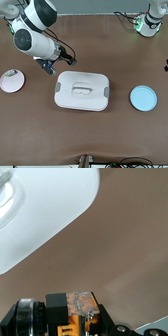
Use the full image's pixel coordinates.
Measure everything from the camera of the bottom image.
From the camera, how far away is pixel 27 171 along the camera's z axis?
234mm

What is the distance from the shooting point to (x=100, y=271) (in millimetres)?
564

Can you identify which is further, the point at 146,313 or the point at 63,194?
the point at 146,313

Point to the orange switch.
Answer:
(68, 315)

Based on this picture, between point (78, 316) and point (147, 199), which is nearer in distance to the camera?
point (78, 316)

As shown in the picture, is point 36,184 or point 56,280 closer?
point 36,184

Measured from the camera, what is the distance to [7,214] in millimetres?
270

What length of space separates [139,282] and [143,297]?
0.291 ft

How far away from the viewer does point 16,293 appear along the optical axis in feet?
2.008

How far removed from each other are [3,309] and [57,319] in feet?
2.187

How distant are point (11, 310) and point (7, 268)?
0.228m

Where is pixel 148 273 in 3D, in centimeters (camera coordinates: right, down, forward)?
(21.3, 7.2, 57.8)

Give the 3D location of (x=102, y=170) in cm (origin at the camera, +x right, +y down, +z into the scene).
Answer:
(4.3, -18.7, 38.1)

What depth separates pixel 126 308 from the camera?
68.8 cm

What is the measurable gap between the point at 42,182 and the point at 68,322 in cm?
20.6

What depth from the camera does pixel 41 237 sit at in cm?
29.9

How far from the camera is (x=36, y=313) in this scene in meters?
0.121

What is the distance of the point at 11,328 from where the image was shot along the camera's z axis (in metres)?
0.122
